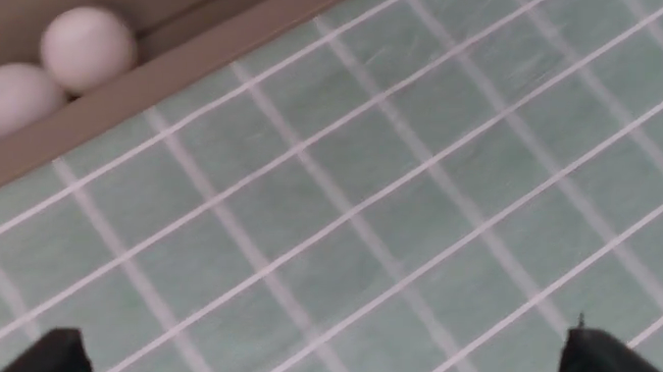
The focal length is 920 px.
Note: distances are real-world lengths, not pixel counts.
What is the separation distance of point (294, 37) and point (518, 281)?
0.518 feet

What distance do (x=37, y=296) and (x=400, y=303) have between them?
0.516 feet

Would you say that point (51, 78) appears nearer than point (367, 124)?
Yes

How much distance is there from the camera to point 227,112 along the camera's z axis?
431 millimetres

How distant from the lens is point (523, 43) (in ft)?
1.527

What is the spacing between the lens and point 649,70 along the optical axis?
1.540 feet

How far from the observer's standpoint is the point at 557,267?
427 mm

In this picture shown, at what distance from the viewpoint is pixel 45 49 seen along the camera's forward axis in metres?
0.401

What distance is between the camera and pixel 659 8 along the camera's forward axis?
19.03 inches

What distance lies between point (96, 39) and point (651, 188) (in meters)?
0.268

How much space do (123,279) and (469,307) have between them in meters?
0.153

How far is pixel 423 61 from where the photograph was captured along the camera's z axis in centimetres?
45.4

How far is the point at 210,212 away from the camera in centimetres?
41.3

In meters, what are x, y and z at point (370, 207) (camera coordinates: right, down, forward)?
(0.018, 0.010, 0.425)

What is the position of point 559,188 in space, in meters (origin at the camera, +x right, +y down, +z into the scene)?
(0.108, 0.001, 0.441)

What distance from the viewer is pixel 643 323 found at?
1.389 ft

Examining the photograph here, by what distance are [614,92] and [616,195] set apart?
5.5cm

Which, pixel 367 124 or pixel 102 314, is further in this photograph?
pixel 367 124

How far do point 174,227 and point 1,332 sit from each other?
8.4 centimetres

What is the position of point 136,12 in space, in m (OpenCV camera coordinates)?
(-0.094, -0.084, 0.439)
